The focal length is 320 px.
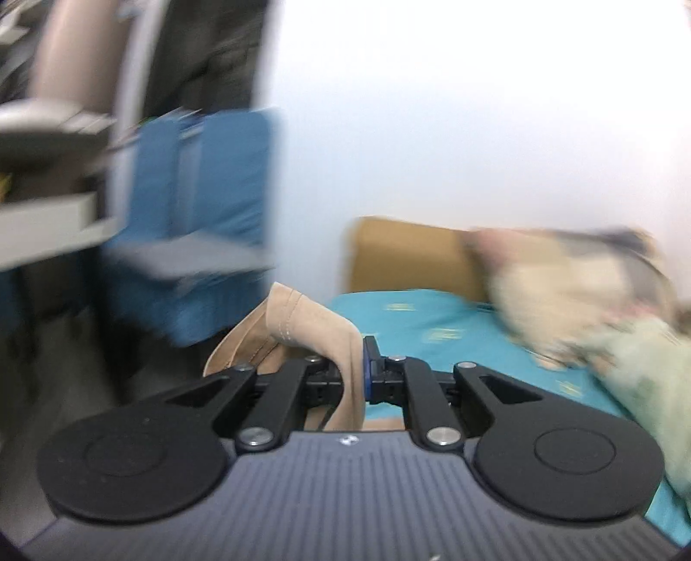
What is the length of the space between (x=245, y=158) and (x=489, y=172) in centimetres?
81.0

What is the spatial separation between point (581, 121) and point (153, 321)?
1445 millimetres

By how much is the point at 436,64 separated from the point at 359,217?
0.57 meters

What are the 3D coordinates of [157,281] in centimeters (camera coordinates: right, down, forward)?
(-51.0, 3.9, 73.9)

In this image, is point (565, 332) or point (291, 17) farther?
point (291, 17)

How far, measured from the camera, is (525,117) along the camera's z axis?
2.668 feet

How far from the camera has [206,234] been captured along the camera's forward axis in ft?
3.56

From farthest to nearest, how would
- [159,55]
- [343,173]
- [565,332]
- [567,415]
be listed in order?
1. [159,55]
2. [343,173]
3. [565,332]
4. [567,415]

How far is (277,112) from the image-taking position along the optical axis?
1.03 meters

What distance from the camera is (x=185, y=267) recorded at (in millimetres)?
740

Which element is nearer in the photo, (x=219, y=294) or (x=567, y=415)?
(x=567, y=415)

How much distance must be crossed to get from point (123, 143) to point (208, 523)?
5.916 feet

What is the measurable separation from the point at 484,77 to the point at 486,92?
0.05 m

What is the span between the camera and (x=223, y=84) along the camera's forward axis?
3.821 feet

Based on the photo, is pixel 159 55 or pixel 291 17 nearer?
pixel 291 17

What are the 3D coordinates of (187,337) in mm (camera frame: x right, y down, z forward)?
(-431, 187, 756)

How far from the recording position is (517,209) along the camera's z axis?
88.1 centimetres

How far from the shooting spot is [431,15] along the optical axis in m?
0.81

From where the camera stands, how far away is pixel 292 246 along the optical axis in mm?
1109

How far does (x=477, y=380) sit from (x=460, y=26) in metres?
1.14

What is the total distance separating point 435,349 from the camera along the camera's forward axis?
533mm

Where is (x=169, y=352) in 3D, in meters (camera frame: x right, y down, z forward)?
(-0.695, 0.330, 1.061)

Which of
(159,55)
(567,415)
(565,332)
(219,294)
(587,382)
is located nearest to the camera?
(567,415)
